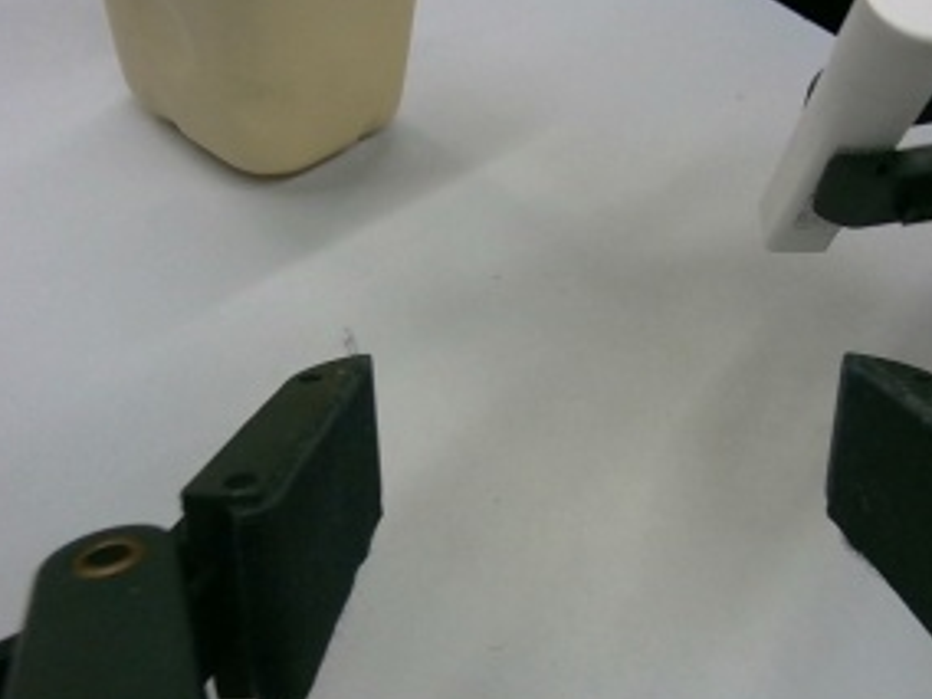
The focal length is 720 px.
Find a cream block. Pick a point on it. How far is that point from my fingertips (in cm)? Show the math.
Where the fingertips would meet: pixel (608, 398), depth ~ 11.4 cm
Cream block: pixel (260, 41), depth ~ 21.4 cm
Forward = object depth - fingertip depth = 21.4 - 11.4 = 10.0 cm
Right of the fingertips ~ -9.6 cm
Down from the fingertips ~ -10.1 cm
Total distance = sqrt(forward**2 + right**2 + down**2) = sqrt(10.0**2 + (-9.6)**2 + (-10.1)**2) = 17.2 cm
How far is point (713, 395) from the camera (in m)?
0.254
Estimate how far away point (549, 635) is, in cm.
18.5
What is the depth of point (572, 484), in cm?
21.6
